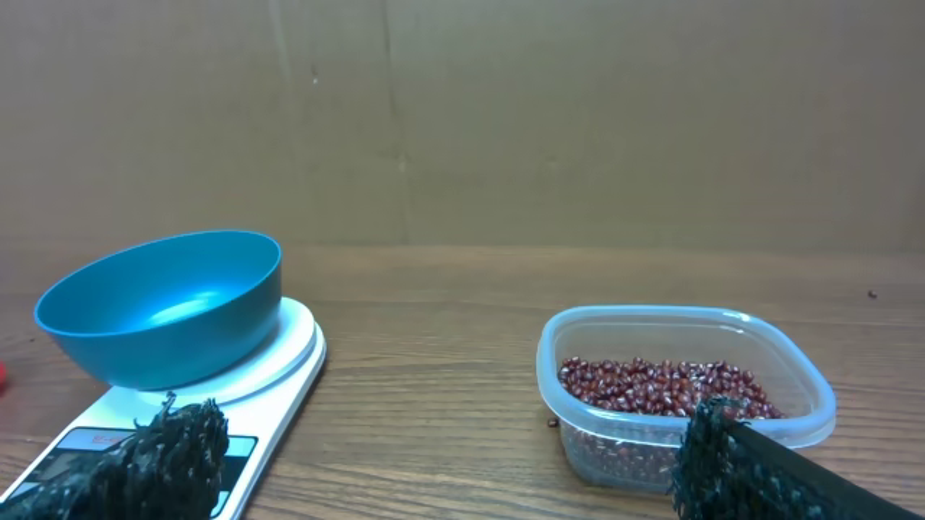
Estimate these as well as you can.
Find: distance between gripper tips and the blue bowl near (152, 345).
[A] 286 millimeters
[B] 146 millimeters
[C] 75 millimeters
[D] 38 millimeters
A
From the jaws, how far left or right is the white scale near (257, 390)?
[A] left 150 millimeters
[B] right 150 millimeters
A
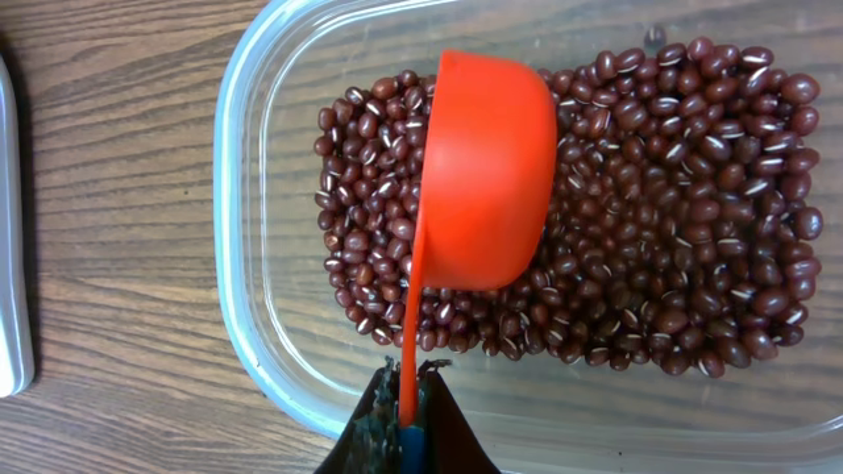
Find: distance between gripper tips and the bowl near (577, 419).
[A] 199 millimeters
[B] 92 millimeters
B
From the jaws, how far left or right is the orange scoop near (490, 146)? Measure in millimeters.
Right 16 millimeters.
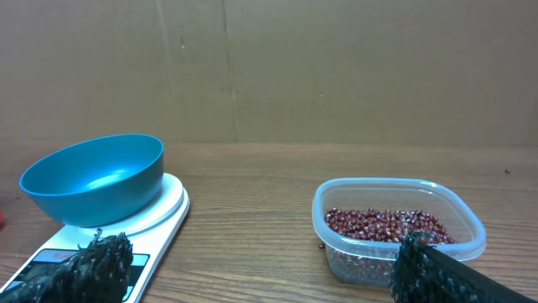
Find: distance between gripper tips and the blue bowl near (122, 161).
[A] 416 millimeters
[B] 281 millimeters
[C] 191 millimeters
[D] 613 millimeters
A
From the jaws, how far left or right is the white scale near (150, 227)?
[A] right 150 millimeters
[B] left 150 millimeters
B
